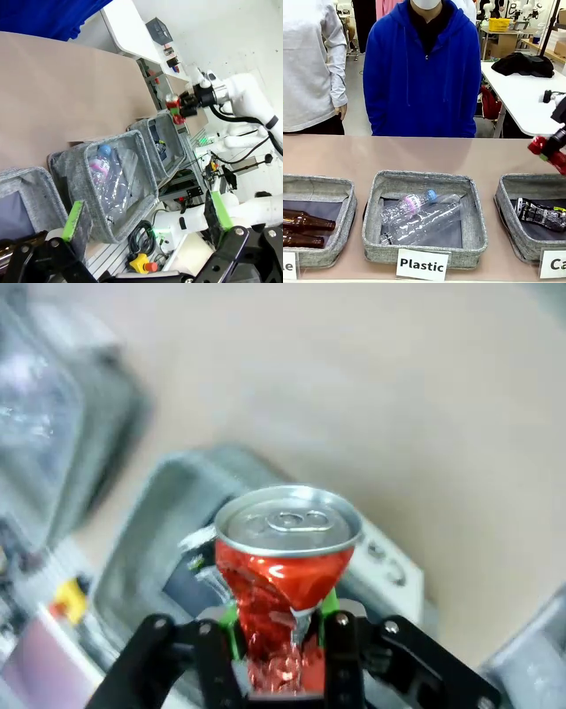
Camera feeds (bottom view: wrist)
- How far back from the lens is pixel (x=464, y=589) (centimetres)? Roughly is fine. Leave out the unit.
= 27
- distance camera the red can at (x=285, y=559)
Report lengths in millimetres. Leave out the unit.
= 105
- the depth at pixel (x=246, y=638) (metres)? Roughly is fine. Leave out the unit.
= 0.11
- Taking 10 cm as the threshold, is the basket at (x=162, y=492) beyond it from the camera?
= Yes
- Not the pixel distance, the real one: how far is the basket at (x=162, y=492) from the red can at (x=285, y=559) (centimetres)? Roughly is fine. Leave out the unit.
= 19
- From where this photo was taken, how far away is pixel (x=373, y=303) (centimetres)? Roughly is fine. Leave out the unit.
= 24
